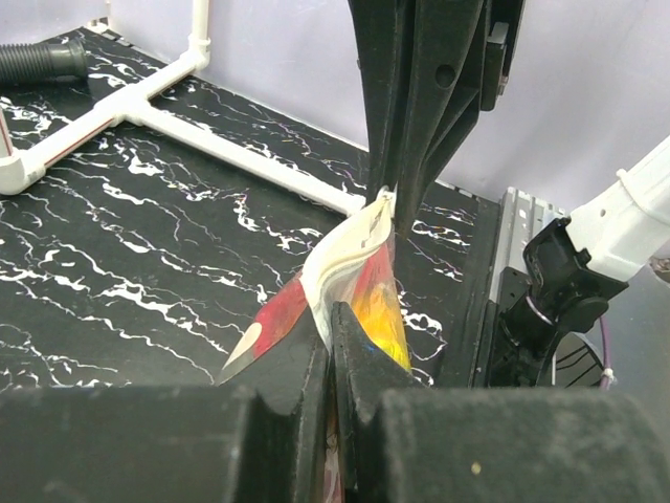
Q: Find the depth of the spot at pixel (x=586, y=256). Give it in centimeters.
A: About 39.7 centimeters
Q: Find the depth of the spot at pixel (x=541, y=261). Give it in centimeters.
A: About 44.0 centimeters
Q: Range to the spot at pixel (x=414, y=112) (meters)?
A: About 0.191 meters
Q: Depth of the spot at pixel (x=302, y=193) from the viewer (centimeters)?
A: About 57.5 centimeters
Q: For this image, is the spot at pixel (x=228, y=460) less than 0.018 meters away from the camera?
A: No
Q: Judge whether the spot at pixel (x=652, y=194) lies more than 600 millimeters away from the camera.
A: No
